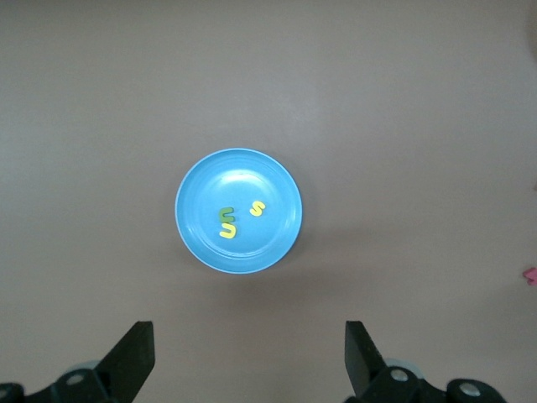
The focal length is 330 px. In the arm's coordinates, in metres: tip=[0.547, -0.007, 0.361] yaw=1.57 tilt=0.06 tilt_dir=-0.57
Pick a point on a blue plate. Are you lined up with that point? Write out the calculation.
Blue plate: pixel (245, 239)
Going straight down, the gripper lands at: (272, 213)
Error right in the picture: about -0.044 m
Error up in the picture: about -0.043 m
Picture right, in the arm's axes = (cos(yaw), sin(yaw)) = (cos(1.57), sin(1.57)) = (0.001, 1.000)
Picture up, in the arm's axes = (-sin(yaw), cos(yaw)) = (-1.000, 0.001)
Move = error right * picture right + error up * picture up = -0.044 * (0.001, 1.000) + (-0.043) * (-1.000, 0.001) = (0.043, -0.044) m
New position = tip + move = (0.547, -0.007) + (0.043, -0.044) = (0.590, -0.051) m
Length of the move = sqrt(0.043^2 + (-0.044)^2) = 0.062 m
Lined up (within 0.02 m)? 0.062 >= 0.02, so no
